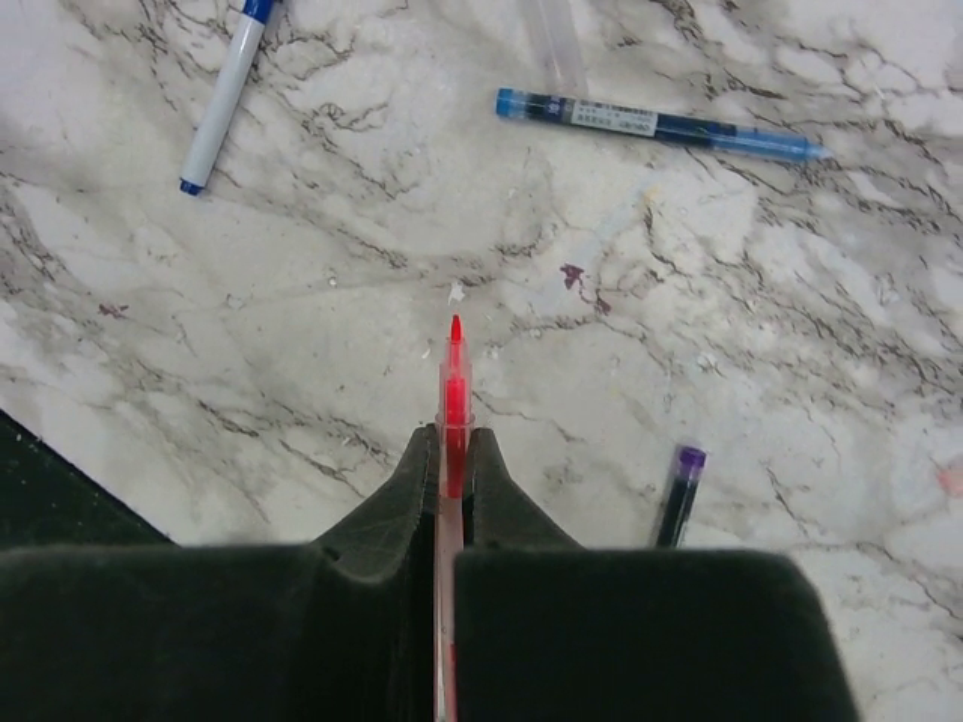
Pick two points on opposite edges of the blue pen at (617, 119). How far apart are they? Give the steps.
True span ≈ 11.9 cm
Edges: (497, 101), (829, 153)
Span in the image = √((829 − 497)² + (153 − 101)²) = 336 px
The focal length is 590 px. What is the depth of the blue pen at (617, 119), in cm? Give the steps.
Distance from the camera = focal length × true span ÷ span in the image = 590 × 11.9 ÷ 336 = 20.9 cm
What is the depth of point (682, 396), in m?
0.23
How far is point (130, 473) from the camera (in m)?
0.27
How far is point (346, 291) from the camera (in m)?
0.24
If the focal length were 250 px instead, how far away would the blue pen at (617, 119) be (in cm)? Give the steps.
Distance from the camera = focal length × true span ÷ span in the image = 250 × 11.9 ÷ 336 = 8.9 cm
